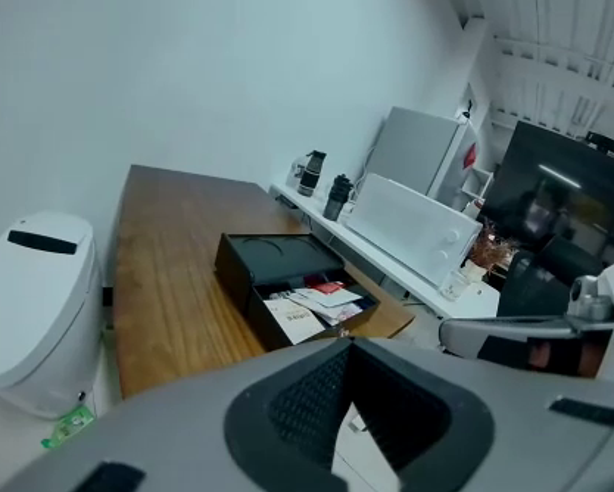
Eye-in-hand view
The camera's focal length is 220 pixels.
How far is the point at <493, 80> from me, looking through this camera (cm)? A rough figure will do. 157
Taking 6.6 centimeters as the threshold, is the point at <382, 355> beyond it from the camera? Return a boolean. True
Where along the depth axis is the point at <281, 189>, counting from the camera (cm)? A rough figure will do. 115
Given the point at <501, 255> and the point at <340, 139>, return the one farther from the camera. point at <340, 139>
i need the depth for the point at <314, 173>
Measure in cm. A rough figure will do. 112
How far does the point at <392, 64> lie from the point of view of this shot (cm)? A rough figure will do. 112
Give an estimate of the distance between the point at <392, 64> and the point at <281, 189>. Measure in cm. A rough figure will do. 111
